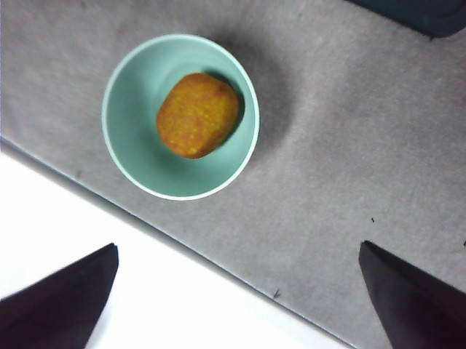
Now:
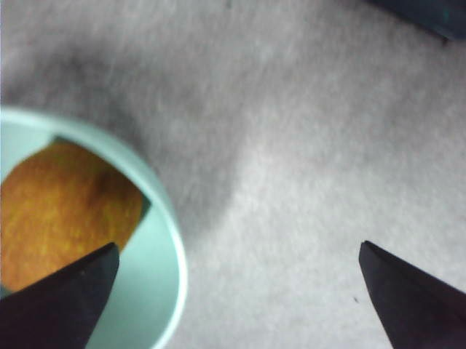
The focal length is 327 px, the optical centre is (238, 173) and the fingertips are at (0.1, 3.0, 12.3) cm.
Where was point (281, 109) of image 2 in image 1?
[325, 72]
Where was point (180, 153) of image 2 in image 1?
[262, 95]
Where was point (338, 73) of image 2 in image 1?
[362, 53]
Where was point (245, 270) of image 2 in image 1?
[291, 182]
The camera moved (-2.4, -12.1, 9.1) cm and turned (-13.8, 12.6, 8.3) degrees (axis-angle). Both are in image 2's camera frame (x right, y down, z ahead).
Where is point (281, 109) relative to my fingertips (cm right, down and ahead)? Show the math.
In image 1: (325, 72)
Lens distortion: small
Corrected for the turn = (325, 72) rotated by (13.8, -12.6, -8.3) degrees = (234, -26)
Disparity in y = -26 − 109 = -135 px
Pixels from centre = -26 − 173 = -199 px
Depth = (focal length × move down − pixels from centre × move ahead) ÷ disparity = (327 × (-12.1) − (-199) × 9.1) ÷ (-135) = (-3956.7 − (-1810.9)) ÷ (-135) = -2145.8 ÷ (-135) = 15.9 cm
Right of the camera = (x − centre x) × depth ÷ focal length = (281 − 238) × 15.9 ÷ 327 = 2.1 cm
Down from the camera = (y − centre y) × depth ÷ focal length = (109 − 173) × 15.9 ÷ 327 = -3.1 cm
Offset = (right, down, depth) − fingertips = (2.1, -3.1, 15.9) − (0.1, 3.0, 12.3) = (2.0, -6.1, 3.6) cm
Between the fingers? no
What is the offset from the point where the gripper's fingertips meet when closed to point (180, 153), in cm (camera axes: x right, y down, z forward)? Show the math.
In image 1: (262, 95)
Lens distortion: small
Corrected for the turn = (262, 95) rotated by (13.8, -12.6, -8.3) degrees = (169, 6)
Disparity in y = 6 − 153 = -147 px
Pixels from centre = 6 − 173 = -167 px
Depth = (focal length × move down − pixels from centre × move ahead) ÷ disparity = (327 × (-12.1) − (-167) × 9.1) ÷ (-147) = (-3956.7 − (-1519.7)) ÷ (-147) = -2437 ÷ (-147) = 16.6 cm
Right of the camera = (x − centre x) × depth ÷ focal length = (180 − 238) × 16.6 ÷ 327 = -2.9 cm
Down from the camera = (y − centre y) × depth ÷ focal length = (153 − 173) × 16.6 ÷ 327 = -1.0 cm
Offset = (right, down, depth) − fingertips = (-2.9, -1.0, 16.6) − (0.1, 3.0, 12.3) = (-3.0, -4.0, 4.3) cm
Between the fingers? no
